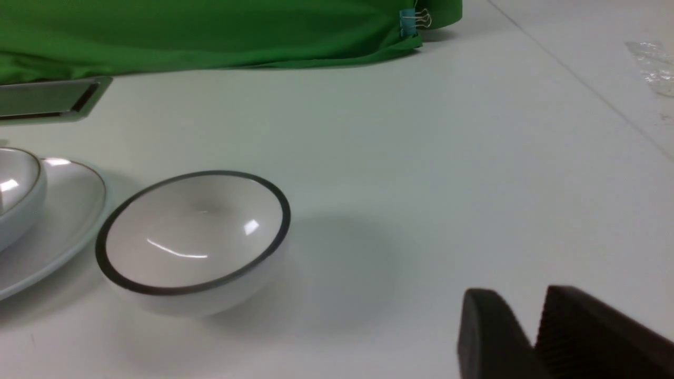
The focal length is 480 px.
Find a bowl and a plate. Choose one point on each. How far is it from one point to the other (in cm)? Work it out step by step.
Bowl: pixel (192, 246), depth ≈ 32.0 cm
Plate: pixel (76, 209), depth ≈ 38.1 cm
Gap across the image ≈ 11.4 cm
Depth gap = 38.1 - 32.0 = 6.1 cm
Straight-line distance = √(gap across the image² + depth gap²) = √(11.4² + 6.1²) = 12.9 cm
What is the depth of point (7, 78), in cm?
60.2
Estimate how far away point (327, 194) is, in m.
0.400
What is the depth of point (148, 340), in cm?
29.0
